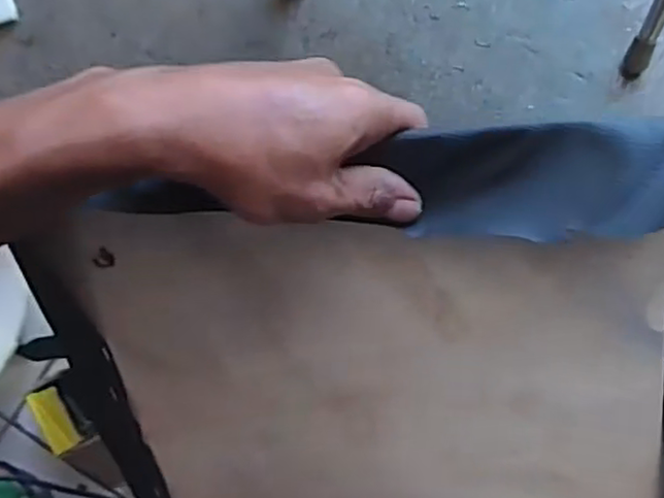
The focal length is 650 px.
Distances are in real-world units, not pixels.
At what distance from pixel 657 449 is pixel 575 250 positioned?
0.152 meters

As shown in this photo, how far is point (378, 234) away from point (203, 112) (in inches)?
4.47

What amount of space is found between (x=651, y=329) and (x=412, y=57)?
1.678 feet

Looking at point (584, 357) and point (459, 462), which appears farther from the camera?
point (459, 462)

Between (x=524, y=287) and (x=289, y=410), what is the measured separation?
16.6 centimetres

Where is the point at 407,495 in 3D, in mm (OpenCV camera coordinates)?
(54, 173, 437)

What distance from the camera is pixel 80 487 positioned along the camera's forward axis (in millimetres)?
790

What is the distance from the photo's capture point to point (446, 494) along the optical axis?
428 millimetres

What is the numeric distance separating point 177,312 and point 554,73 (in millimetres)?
551

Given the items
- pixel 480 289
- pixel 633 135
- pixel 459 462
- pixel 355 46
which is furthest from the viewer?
pixel 355 46

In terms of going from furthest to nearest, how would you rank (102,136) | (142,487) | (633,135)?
(142,487) > (633,135) > (102,136)

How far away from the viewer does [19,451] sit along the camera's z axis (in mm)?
798

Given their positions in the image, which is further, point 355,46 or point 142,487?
point 355,46

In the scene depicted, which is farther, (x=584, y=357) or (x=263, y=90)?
(x=584, y=357)

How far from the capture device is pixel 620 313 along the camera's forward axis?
13.43 inches

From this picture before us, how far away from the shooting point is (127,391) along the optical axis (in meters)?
0.418

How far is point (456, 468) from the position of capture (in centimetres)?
40.7

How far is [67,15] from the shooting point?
0.845 metres

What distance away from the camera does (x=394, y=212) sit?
32.3 centimetres

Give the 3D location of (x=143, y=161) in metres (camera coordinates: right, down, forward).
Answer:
(-0.067, -0.031, 0.265)

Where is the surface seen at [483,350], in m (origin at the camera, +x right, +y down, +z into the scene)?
(0.089, 0.059, 0.365)

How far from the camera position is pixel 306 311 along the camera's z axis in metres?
0.373

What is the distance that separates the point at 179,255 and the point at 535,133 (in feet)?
0.643
